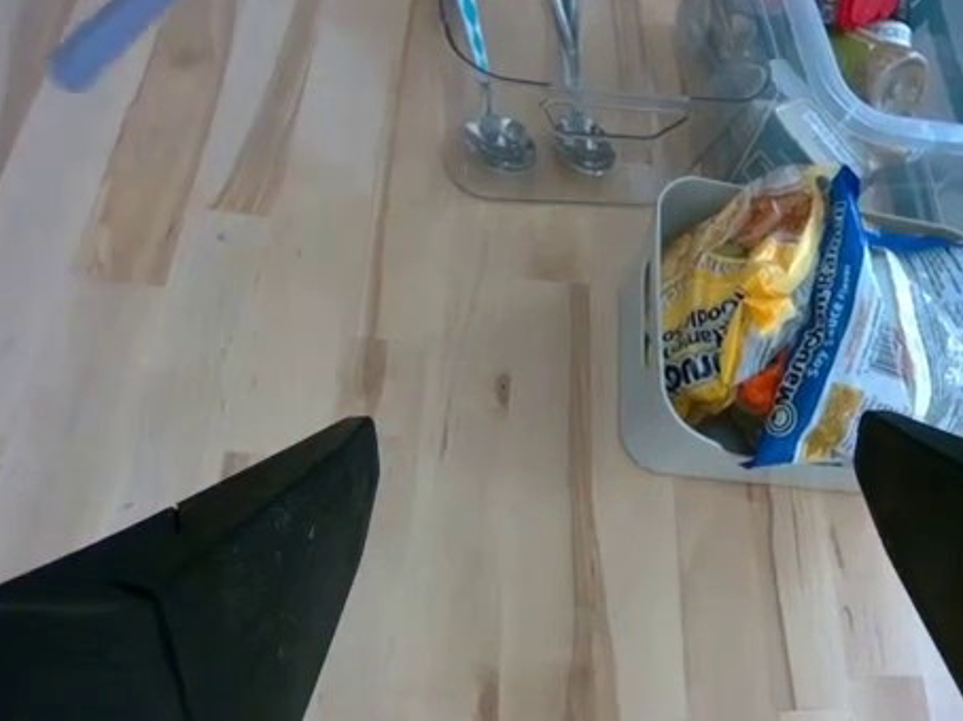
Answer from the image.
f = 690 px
**Can you estimate how far the small grey bin at (669, 448) is from the snack bag at (739, 261)?**
3.7 inches

**What is the longest dimension of the snack bag at (739, 261)?**
4.6 inches

**how far away is the small grey bin from the camera in this shot**
12.9 inches

**What depth does the camera see the snack bag at (739, 261) at?**
12.2 inches

